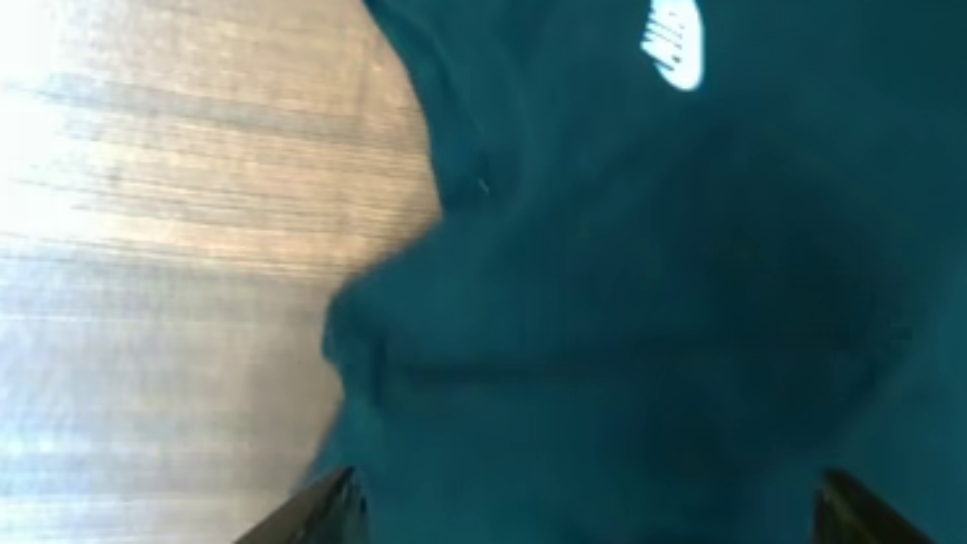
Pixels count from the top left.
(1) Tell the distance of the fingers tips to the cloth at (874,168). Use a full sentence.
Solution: Measured from the fingertips, the cloth at (874,168) is 12.4 inches away.
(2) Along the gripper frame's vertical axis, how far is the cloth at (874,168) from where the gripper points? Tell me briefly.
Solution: You'd move 3.1 inches down.
